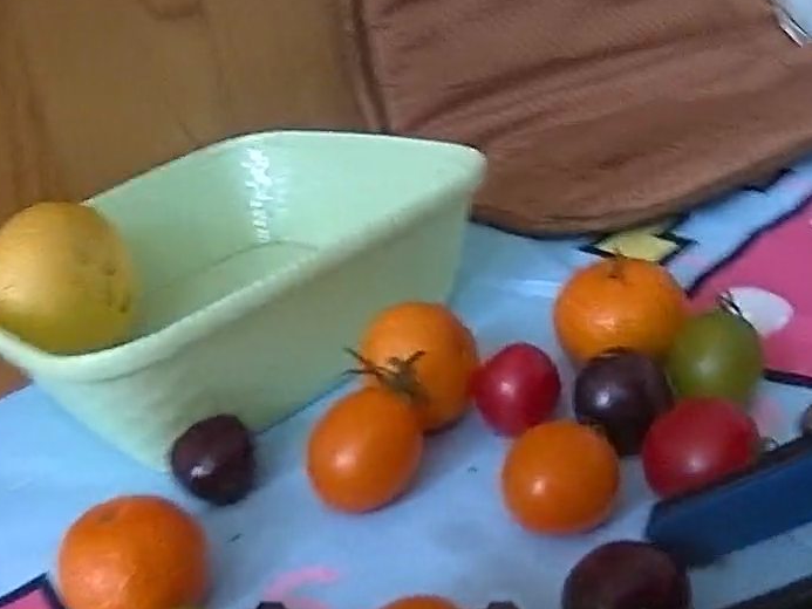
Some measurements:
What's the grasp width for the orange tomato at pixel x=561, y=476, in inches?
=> Probably around 1.1 in.
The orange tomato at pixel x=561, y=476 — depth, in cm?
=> It's 20.1 cm away.
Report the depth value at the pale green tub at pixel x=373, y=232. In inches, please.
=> Roughly 10.0 in from the viewpoint.
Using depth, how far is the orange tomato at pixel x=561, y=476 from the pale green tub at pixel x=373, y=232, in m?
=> Just about 0.098 m.
